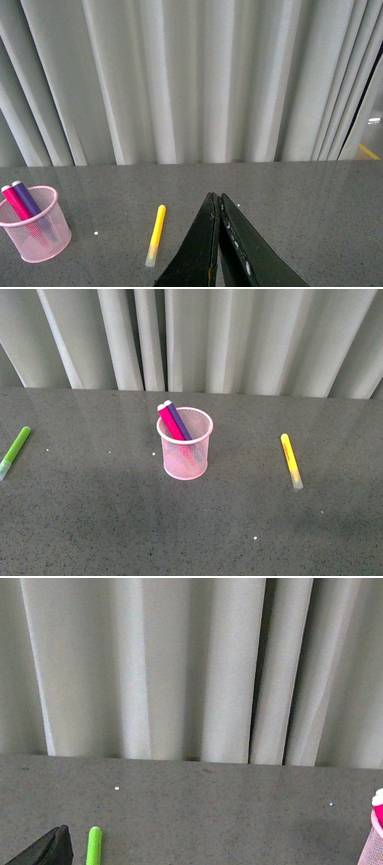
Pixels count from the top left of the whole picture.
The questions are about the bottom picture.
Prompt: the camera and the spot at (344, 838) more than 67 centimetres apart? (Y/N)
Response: N.

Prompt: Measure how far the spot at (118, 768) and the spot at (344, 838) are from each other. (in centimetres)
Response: 34.9 centimetres.

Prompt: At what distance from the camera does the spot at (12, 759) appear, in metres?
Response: 0.643 metres.

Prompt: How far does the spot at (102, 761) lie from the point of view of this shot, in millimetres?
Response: 650 millimetres.

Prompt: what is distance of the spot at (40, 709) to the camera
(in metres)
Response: 0.625 metres.

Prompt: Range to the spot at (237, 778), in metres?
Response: 0.622 metres.

